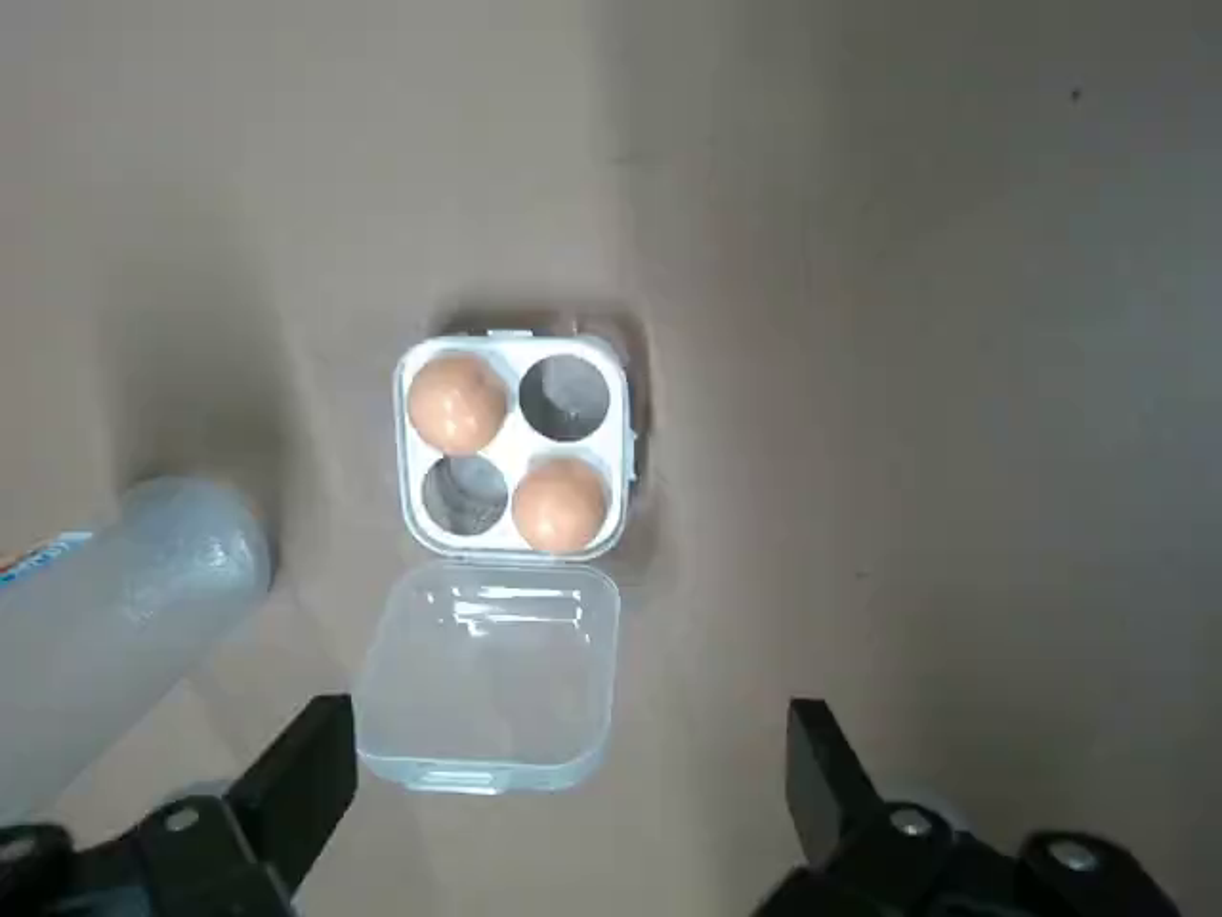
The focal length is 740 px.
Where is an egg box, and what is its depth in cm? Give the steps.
Position in the image: (566, 383)
Edges: (398, 446), (632, 446)
Apparent size = 632 - 398 = 234 px
Actual size ≈ 10.5 cm
Depth = focal length * actual size / apparent size = 740 * 10.5 / 234 = 33.2 cm
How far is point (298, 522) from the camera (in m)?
0.387
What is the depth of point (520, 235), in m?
0.337
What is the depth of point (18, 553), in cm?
40.3
